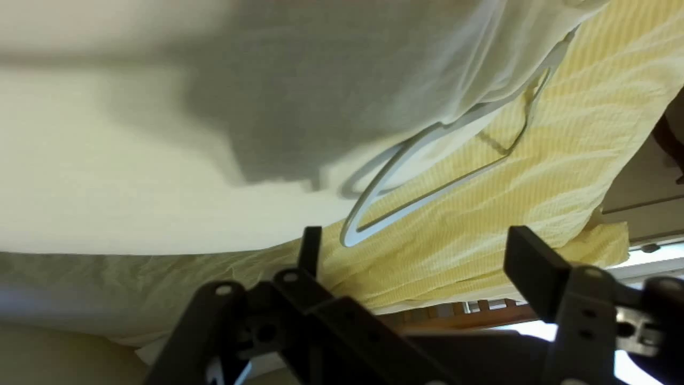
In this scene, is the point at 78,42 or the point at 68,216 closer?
the point at 78,42

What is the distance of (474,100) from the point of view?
21.1cm

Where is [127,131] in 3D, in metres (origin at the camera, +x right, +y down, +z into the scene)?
(-0.076, -0.022, 0.137)

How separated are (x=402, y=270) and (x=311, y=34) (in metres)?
0.820

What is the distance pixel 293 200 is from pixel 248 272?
2.471 feet

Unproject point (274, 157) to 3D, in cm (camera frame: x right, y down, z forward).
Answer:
(-3.1, -1.7, 17.6)

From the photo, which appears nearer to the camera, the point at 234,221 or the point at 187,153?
the point at 187,153

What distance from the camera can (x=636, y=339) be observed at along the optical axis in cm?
11.5

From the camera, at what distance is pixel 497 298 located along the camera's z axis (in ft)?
3.387

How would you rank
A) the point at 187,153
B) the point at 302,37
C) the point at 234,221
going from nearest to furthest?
1. the point at 302,37
2. the point at 187,153
3. the point at 234,221

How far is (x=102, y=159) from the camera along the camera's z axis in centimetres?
14.7

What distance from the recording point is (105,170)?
0.153 metres

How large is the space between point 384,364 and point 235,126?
107mm

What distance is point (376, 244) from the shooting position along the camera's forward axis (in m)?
0.856

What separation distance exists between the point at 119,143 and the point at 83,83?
3.0 cm

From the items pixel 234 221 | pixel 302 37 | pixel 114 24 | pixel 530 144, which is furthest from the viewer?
pixel 530 144

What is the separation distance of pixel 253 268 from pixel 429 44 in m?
0.826

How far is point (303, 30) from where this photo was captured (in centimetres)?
12.4

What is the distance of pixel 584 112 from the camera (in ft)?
1.551

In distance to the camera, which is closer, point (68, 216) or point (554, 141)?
point (68, 216)

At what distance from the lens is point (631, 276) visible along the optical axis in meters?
1.641

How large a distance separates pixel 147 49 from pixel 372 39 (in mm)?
72

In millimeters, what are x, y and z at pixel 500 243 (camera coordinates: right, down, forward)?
(321, 100, 803)
